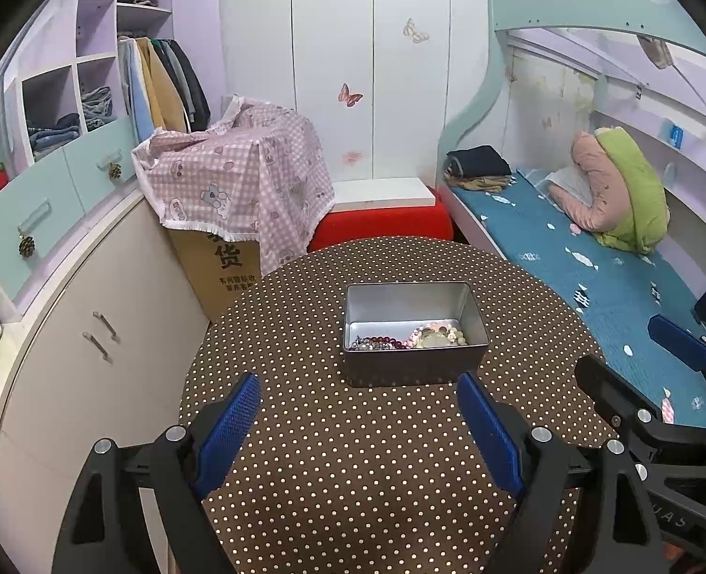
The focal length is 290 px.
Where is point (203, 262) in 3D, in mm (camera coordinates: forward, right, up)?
(1027, -586, 101)

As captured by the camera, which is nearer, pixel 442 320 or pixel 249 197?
pixel 442 320

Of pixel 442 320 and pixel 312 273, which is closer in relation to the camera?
pixel 442 320

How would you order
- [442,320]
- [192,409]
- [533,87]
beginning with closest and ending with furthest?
[192,409]
[442,320]
[533,87]

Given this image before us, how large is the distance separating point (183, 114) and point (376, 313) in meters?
1.249

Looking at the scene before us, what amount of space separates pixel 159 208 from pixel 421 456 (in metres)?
1.017

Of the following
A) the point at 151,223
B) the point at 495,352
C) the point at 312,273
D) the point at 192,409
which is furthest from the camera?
the point at 151,223

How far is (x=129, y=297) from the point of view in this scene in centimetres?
70.2

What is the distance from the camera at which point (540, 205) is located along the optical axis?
1.268 meters

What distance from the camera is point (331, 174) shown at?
1.582 meters

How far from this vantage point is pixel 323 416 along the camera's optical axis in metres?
0.285

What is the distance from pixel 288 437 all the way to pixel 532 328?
1.137 feet

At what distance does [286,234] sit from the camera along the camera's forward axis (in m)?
0.917

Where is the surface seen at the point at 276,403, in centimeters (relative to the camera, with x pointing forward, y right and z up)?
(29.7, -8.6, -13.0)

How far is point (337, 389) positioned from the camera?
12.21 inches

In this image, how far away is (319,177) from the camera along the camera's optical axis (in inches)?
53.30

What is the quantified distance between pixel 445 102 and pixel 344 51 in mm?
619

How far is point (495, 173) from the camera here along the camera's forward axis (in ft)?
4.365

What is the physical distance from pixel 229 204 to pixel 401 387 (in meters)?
0.776

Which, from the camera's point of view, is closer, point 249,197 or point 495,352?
point 495,352

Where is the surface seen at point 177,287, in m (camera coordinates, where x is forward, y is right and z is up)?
(1.001, -0.699, 0.006)

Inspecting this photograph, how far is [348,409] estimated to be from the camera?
0.290 metres

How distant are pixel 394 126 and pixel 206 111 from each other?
3.316 feet
